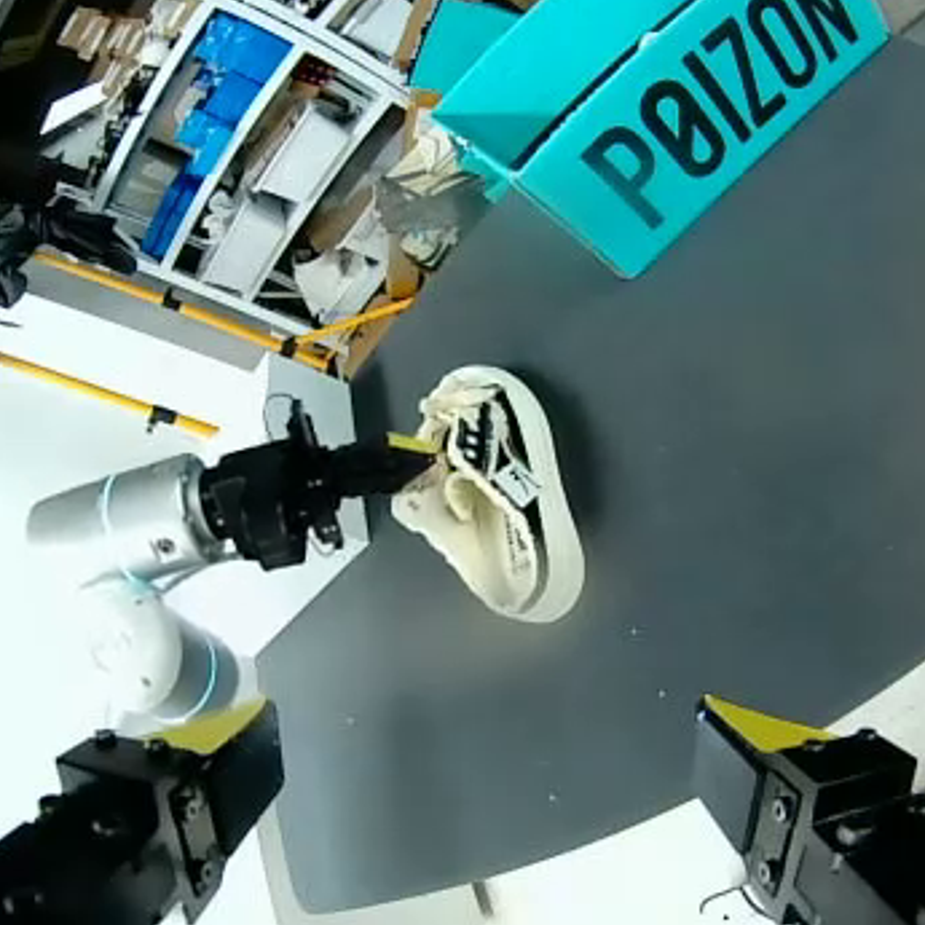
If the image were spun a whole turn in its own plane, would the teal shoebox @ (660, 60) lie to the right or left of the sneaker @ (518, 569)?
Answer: right
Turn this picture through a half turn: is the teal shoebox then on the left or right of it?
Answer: left
